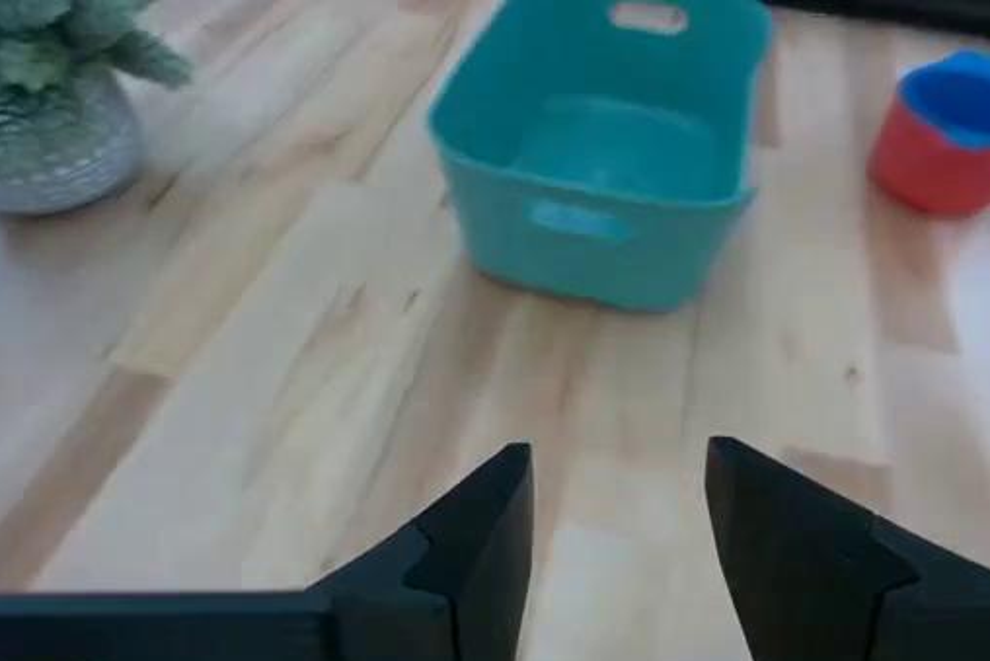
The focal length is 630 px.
In the eye-in-hand camera, how far vertically is the basket seen at (589,123) from the gripper's approach line? Answer in a sentence.
Measured in the wrist cam image, the basket seen at (589,123)'s vertical distance from the end effector's aim line is 5.9 centimeters up.

Is the gripper going to be short of the basket seen at (589,123) even after moving 20 centimeters in the direction it points?
Yes.

